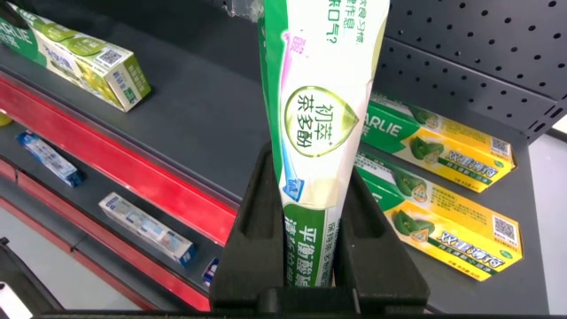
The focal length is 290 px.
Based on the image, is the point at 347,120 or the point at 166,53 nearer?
the point at 347,120

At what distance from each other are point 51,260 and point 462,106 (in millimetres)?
1362

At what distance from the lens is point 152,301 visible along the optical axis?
37.72 inches

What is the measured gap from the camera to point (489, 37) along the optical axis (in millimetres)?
333

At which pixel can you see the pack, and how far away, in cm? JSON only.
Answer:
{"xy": [320, 115], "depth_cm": 6.0}

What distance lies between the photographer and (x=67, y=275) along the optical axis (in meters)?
1.047

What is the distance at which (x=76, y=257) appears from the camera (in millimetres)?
1053

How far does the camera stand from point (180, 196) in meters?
0.267

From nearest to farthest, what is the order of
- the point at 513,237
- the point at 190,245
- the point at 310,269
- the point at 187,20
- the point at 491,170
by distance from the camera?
the point at 310,269, the point at 513,237, the point at 491,170, the point at 187,20, the point at 190,245

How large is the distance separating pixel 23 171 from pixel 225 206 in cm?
77.1

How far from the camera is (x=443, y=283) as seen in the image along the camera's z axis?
23.3 centimetres

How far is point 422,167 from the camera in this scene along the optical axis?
30.9 cm

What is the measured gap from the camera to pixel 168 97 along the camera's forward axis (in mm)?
330

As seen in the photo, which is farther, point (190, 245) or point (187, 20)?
point (190, 245)

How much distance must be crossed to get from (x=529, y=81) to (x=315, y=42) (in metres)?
0.417

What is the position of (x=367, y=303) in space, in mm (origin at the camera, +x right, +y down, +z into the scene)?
(19, 32, 64)

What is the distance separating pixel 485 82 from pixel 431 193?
235 millimetres

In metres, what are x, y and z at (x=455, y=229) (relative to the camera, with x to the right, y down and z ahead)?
(0.132, 0.051, 0.217)
